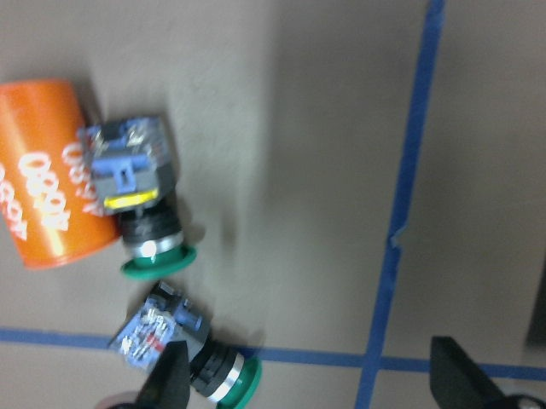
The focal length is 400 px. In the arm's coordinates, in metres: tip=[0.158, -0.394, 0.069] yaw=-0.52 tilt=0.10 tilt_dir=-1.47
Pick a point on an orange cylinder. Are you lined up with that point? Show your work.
Orange cylinder: at (57, 223)
Where the gripper would land: (290, 280)
Gap right in the picture ≈ -0.107 m
Gap up in the picture ≈ 0.048 m
Picture right, in the arm's axes = (cos(yaw), sin(yaw)) = (cos(-0.52), sin(-0.52)) = (0.868, -0.497)
Picture up, in the arm's axes = (-sin(yaw), cos(yaw)) = (0.497, 0.868)
Move = gap right × picture right + gap up × picture up = -0.107 × (0.868, -0.497) + 0.048 × (0.497, 0.868) = (-0.069, 0.095) m
Target = tip + move = (0.158, -0.394) + (-0.069, 0.095) = (0.089, -0.299) m
Distance to move = √((-0.069)² + 0.095²) = 0.117 m
Lined up (within 0.02 m)? 0.117 ≥ 0.02, so no
